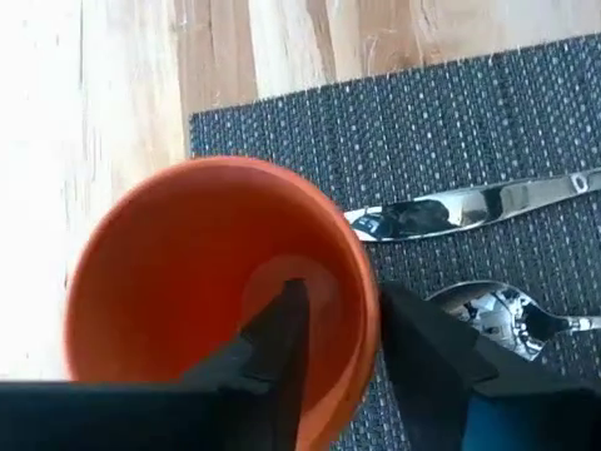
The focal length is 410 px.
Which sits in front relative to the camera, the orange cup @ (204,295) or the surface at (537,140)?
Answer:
The orange cup @ (204,295)
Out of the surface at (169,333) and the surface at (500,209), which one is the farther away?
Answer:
The surface at (500,209)
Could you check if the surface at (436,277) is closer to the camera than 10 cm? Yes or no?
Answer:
No
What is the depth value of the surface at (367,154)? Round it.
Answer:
20 cm
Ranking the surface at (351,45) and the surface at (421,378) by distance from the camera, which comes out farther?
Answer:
The surface at (351,45)
